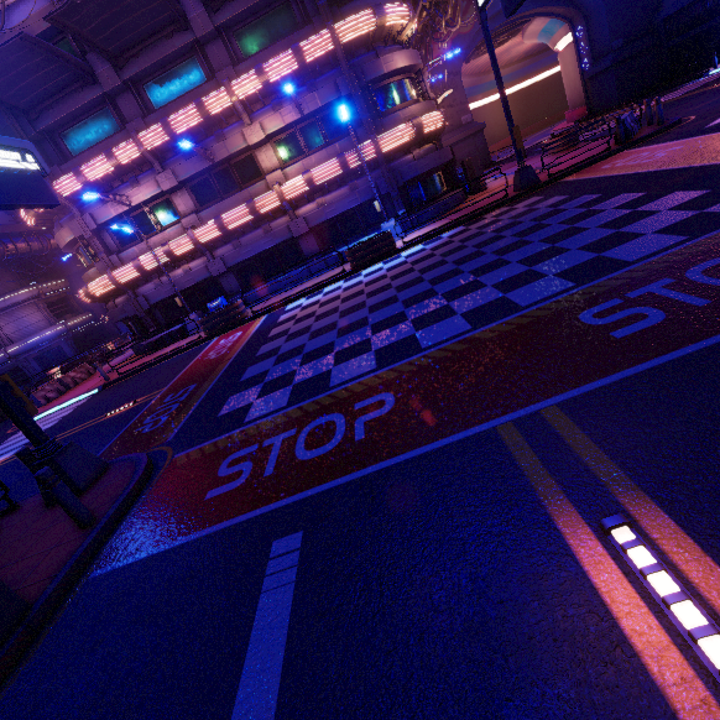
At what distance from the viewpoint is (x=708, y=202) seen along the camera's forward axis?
24.2 feet

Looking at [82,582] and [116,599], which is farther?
[82,582]

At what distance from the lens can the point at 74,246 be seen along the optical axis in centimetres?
2212

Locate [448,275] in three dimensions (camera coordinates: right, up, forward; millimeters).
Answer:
(2365, 2278, 10648)

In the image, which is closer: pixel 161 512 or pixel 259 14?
pixel 161 512

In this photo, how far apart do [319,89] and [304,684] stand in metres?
21.9

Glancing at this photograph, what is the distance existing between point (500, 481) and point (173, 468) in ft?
19.0

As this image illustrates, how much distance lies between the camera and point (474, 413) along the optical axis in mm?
4660

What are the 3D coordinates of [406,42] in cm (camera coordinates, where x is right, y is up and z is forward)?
(234, 1612, 2016)

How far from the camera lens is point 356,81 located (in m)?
18.3

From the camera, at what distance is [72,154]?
20038mm

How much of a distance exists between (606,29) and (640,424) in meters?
48.5

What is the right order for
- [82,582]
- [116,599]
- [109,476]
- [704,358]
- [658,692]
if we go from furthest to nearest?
1. [109,476]
2. [82,582]
3. [116,599]
4. [704,358]
5. [658,692]

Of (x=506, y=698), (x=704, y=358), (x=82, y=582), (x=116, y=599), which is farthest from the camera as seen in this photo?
(x=82, y=582)

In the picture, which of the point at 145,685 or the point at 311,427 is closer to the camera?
the point at 145,685

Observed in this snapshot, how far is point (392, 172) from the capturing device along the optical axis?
65.2 ft

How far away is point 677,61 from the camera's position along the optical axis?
1399 inches

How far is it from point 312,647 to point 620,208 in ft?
35.3

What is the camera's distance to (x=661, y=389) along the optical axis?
376 centimetres

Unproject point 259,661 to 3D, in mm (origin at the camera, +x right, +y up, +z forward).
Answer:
(-775, -2308, 3021)

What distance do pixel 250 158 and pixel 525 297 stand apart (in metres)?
18.2

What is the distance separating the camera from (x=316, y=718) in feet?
8.23

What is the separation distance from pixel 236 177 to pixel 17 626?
20.4m
